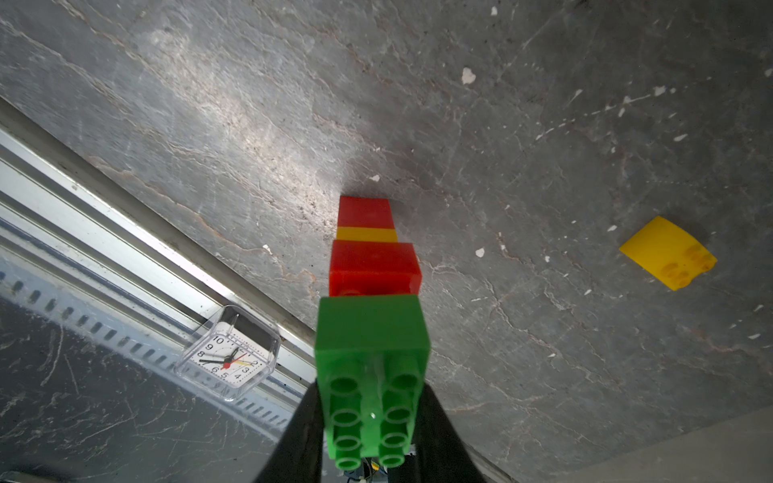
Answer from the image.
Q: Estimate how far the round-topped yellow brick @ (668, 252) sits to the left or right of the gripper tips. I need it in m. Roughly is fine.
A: Right by 0.21 m.
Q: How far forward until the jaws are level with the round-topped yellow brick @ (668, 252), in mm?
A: 109 mm.
